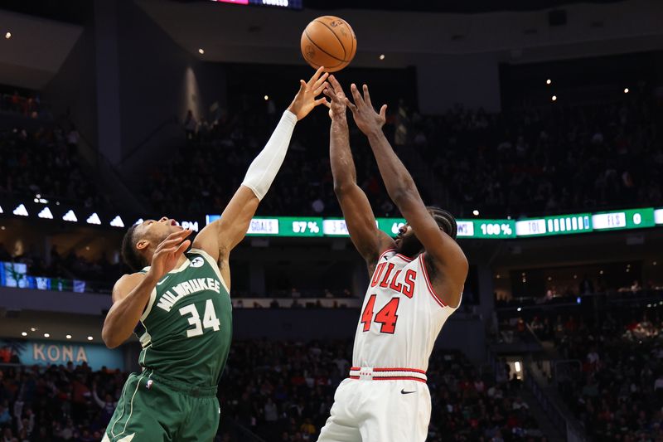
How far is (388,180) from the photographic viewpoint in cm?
604

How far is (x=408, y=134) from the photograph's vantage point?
35.1m

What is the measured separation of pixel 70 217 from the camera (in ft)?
85.8

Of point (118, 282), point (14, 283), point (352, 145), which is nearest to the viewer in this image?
point (118, 282)

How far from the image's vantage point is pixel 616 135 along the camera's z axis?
34.2 metres

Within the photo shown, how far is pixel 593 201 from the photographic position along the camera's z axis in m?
31.8

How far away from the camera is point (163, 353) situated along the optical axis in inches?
216

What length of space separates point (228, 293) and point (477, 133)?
99.3 ft

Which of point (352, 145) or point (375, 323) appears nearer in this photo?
point (375, 323)

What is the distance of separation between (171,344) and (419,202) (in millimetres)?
1688

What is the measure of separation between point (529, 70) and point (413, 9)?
684cm

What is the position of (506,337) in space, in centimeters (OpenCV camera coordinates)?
(569, 377, 3172)

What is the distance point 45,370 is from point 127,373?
3.43 meters

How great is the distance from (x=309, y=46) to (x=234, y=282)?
87.1ft

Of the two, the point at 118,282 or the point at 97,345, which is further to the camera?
the point at 97,345

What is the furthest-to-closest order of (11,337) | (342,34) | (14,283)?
(11,337) > (14,283) > (342,34)

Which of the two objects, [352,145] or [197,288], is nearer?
[197,288]

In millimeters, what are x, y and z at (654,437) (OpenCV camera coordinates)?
(7540, 5053, 22828)

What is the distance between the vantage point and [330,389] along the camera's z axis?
24750mm

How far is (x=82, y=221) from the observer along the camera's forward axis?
2641 cm

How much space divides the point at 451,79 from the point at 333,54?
30974 mm

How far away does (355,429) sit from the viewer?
5828 millimetres

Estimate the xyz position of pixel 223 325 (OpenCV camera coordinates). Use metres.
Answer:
(-0.62, 0.60, 5.62)
